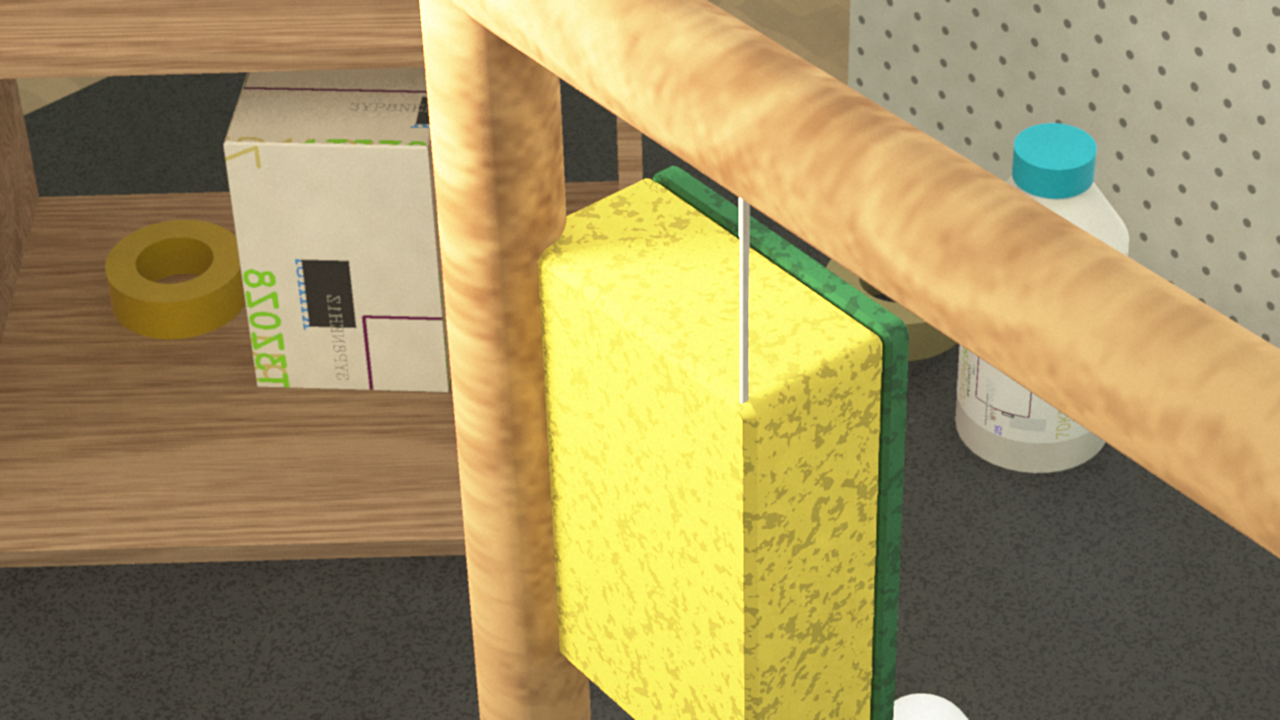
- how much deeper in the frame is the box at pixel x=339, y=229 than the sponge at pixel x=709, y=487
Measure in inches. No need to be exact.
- Roughly 21 in.
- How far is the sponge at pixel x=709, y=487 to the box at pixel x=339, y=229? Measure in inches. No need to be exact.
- Roughly 22 in.
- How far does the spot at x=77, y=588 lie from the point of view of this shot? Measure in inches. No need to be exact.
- Roughly 41 in.
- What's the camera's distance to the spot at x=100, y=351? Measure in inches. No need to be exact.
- Roughly 45 in.
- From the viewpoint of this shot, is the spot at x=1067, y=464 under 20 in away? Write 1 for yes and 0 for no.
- 0
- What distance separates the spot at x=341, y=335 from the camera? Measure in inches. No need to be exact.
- Roughly 43 in.
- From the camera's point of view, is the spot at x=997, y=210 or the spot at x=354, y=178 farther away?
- The spot at x=354, y=178.
